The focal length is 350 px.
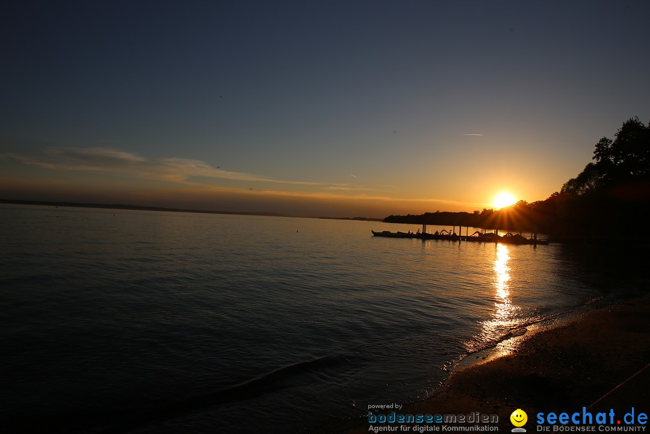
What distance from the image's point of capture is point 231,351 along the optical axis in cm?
1115

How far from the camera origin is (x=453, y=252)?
195 feet

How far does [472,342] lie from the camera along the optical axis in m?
12.5

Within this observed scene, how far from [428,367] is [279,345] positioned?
484 cm

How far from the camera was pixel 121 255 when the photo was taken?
33.1 m

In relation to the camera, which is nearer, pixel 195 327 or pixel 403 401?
pixel 403 401

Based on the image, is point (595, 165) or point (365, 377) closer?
point (365, 377)

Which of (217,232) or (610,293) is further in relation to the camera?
(217,232)

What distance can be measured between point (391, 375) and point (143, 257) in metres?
30.4

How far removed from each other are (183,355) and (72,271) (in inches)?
737

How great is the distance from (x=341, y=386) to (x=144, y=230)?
72471 mm

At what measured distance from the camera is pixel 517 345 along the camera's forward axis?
11945 mm

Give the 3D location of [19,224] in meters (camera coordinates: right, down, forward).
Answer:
(-55.60, 1.37, 63.47)

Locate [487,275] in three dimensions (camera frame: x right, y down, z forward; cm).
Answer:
(1486, 537, 3194)

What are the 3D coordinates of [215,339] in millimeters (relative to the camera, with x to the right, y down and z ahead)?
(-3846, 4268, 12211)

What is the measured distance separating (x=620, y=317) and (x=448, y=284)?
11541 millimetres

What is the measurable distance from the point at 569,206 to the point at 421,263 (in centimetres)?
4989

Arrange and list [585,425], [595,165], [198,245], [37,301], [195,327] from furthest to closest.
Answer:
[595,165]
[198,245]
[37,301]
[195,327]
[585,425]

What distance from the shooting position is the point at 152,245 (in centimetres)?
4388

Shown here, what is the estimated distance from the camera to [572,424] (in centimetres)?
626

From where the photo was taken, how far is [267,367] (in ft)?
32.6

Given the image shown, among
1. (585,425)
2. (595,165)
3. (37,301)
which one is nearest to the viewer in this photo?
(585,425)

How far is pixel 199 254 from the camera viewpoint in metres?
37.2
